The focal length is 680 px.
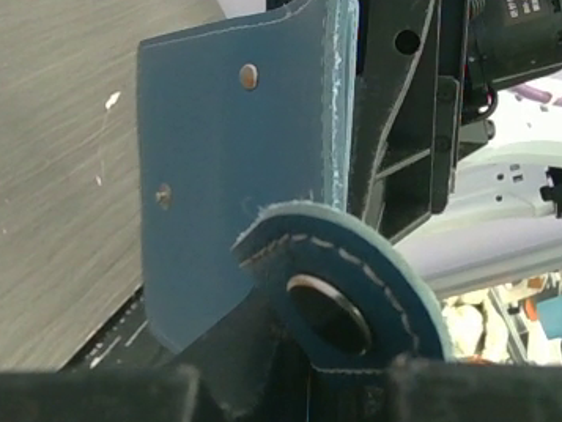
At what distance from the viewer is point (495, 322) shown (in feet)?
3.482

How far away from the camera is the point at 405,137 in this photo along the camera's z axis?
0.760 feet

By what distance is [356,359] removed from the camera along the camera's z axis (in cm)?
8.6

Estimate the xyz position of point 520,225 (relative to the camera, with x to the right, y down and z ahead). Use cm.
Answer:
(32.1, 2.0, 89.3)

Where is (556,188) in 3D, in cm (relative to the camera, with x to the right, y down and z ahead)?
(22.5, -1.9, 54.1)

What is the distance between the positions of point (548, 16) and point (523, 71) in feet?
0.095

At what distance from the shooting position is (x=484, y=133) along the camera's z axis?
1.247 ft

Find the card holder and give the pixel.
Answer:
(227, 150)

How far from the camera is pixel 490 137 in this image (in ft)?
1.275

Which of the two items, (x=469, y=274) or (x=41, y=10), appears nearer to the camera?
(x=41, y=10)

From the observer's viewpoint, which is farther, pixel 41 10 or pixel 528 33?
pixel 41 10

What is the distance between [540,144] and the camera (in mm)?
424

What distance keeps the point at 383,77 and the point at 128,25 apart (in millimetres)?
560

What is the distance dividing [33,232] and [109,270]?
0.078 meters

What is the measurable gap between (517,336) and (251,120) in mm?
1478

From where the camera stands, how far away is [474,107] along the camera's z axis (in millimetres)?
352

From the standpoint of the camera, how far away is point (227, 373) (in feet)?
0.261

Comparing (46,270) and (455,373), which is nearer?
(455,373)
